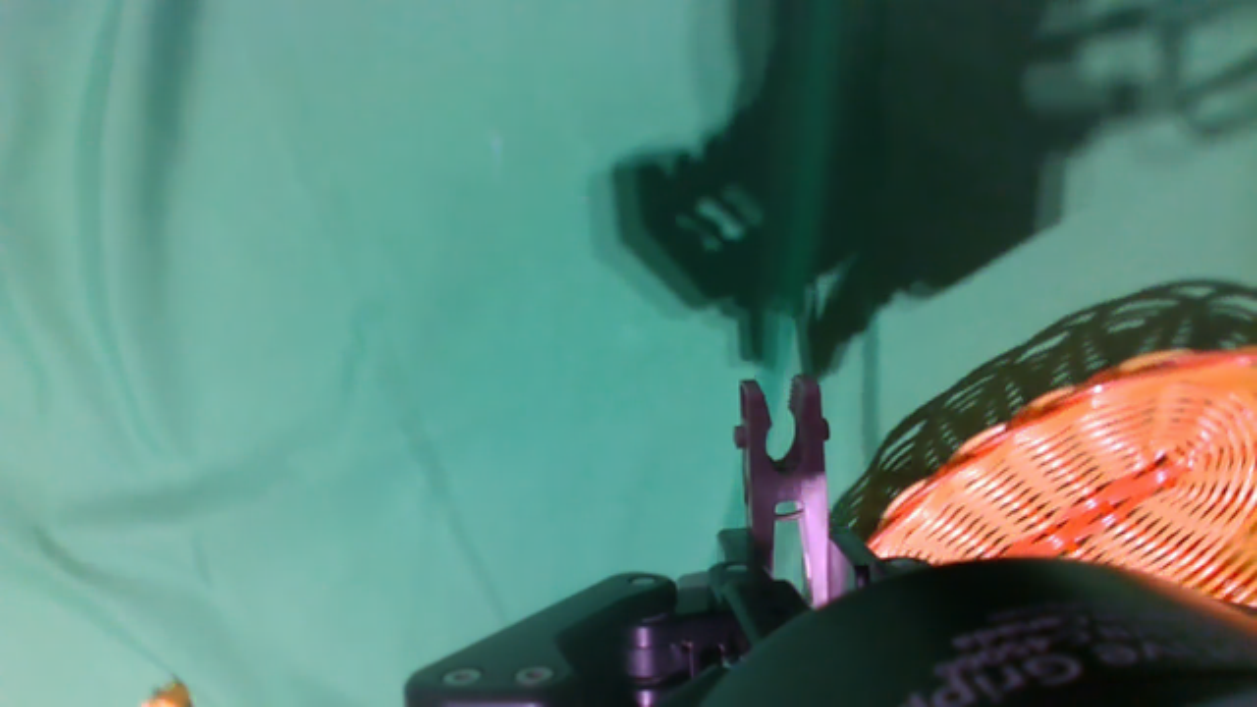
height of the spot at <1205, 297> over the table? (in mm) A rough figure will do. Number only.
0
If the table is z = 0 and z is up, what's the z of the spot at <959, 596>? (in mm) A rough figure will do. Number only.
207
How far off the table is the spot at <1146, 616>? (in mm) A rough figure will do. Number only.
212
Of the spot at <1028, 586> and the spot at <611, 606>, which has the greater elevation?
spot at <1028, 586>
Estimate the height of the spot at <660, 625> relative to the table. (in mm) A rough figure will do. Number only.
176
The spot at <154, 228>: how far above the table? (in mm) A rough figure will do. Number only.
0
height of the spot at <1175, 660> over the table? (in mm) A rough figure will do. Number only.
220
